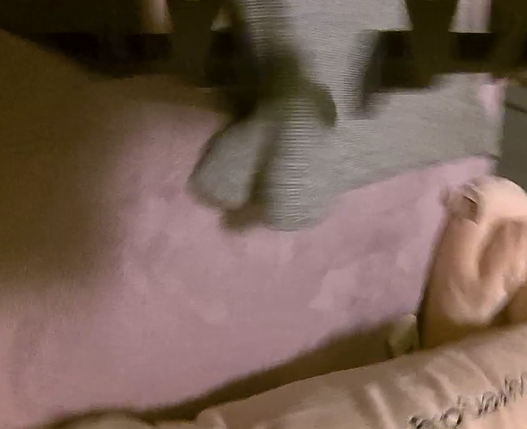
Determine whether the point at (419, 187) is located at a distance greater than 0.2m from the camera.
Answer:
Yes
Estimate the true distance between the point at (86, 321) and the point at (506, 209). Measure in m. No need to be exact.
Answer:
0.45
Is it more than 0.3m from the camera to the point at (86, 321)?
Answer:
No
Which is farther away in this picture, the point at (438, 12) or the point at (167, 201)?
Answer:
point at (167, 201)
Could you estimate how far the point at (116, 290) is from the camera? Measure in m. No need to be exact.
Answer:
0.18
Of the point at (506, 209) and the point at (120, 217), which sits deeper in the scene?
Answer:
point at (506, 209)
